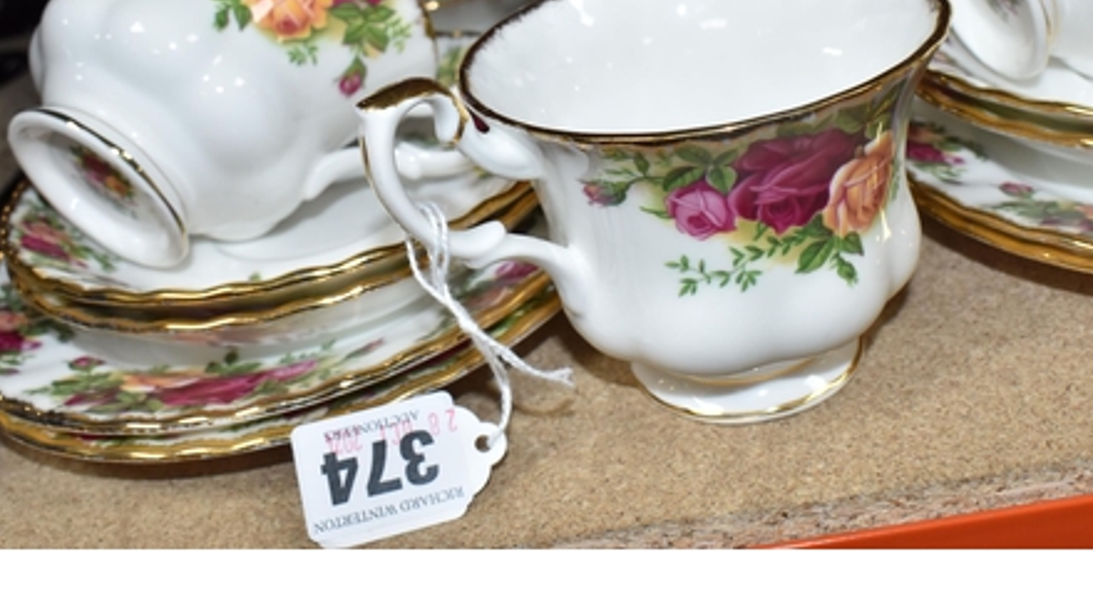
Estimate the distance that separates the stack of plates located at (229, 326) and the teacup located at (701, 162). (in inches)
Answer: 4.6 inches.
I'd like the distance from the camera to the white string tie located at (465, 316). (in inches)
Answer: 17.0 inches.
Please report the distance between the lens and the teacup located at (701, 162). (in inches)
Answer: 16.0 inches.
